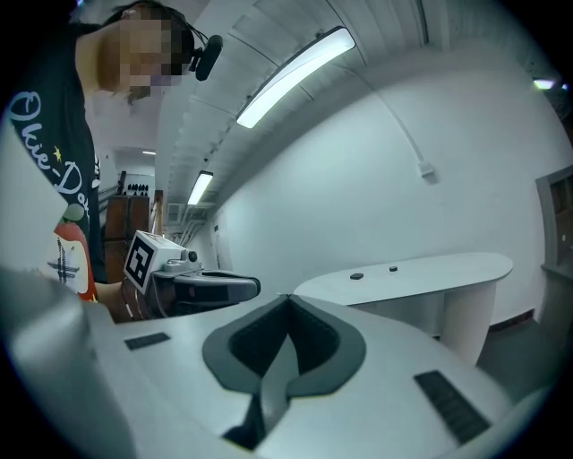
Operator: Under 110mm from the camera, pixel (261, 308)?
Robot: yes
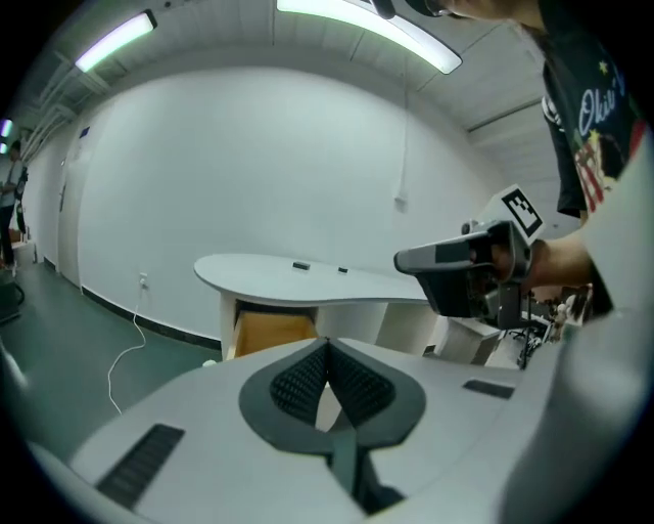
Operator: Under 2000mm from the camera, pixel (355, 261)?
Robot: yes
